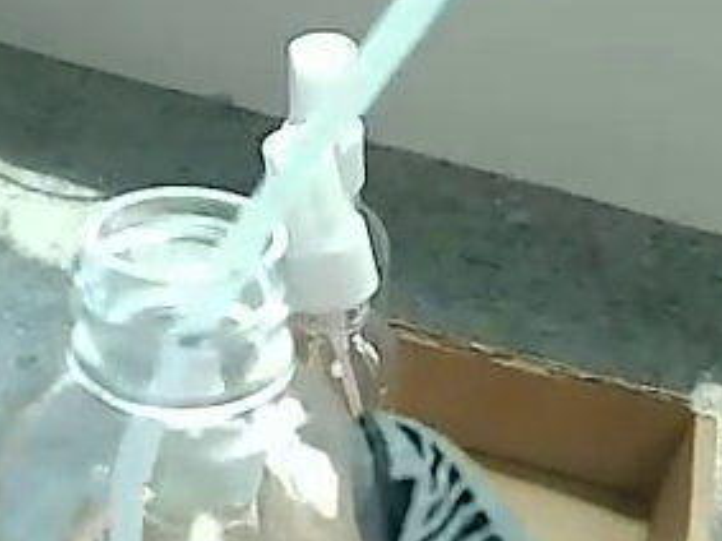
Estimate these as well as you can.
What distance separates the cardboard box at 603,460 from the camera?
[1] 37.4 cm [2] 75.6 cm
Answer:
1
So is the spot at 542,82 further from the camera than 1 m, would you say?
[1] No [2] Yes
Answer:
1
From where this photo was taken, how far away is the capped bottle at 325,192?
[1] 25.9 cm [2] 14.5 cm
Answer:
1
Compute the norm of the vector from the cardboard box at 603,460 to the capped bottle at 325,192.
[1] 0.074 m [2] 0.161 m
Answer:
2
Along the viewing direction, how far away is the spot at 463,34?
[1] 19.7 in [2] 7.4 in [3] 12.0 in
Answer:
1
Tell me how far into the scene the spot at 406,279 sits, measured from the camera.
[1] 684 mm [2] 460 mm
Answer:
2
